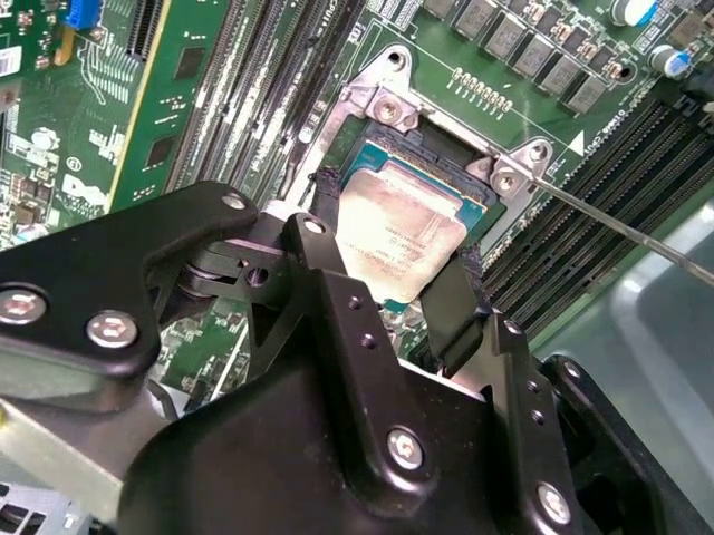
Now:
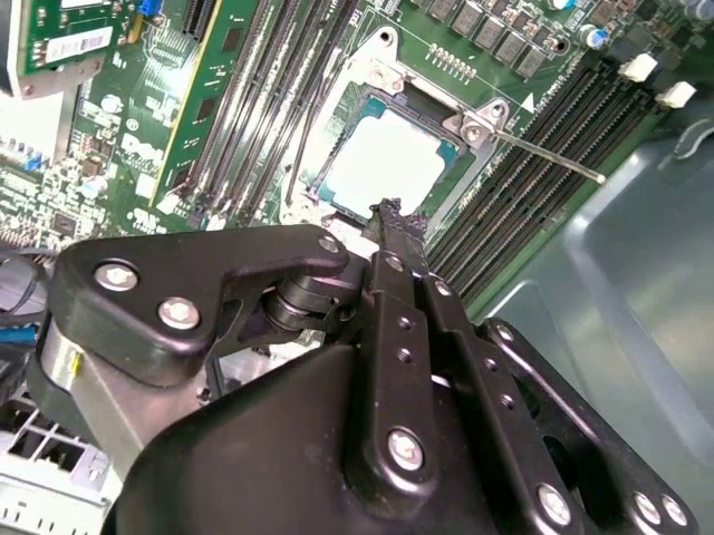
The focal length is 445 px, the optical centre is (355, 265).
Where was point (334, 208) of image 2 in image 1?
hidden
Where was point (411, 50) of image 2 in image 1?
[428, 76]
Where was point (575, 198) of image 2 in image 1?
[628, 258]
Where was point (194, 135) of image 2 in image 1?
[147, 184]
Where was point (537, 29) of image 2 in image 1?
[595, 51]
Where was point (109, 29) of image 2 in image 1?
[17, 50]
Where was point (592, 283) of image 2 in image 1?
[657, 374]
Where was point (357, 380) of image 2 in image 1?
on the gripper
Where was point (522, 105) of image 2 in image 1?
[570, 146]
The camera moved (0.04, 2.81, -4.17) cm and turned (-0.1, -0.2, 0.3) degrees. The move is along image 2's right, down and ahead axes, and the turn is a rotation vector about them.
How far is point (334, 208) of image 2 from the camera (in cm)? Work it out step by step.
Same point in image 1: hidden, so can't triangulate
Estimated depth ≈ 21.5 cm
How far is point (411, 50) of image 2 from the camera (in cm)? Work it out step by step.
Same point in image 1: (428, 76)
Lens distortion: small
Corrected for the turn = (428, 76) rotated by (0.1, 0.2, -0.3) degrees = (429, 75)
Disparity in y = 75 − 50 = 25 px
Pixels from centre = 75 − 265 = -190 px
Depth = (focal length × move down − pixels from centre × move ahead) / disparity = (445 × 2.81 − (-190) × (-4.17)) / 25 = (1250.45 − 792.3) / 25 = 458.15 / 25 = 18.3 cm
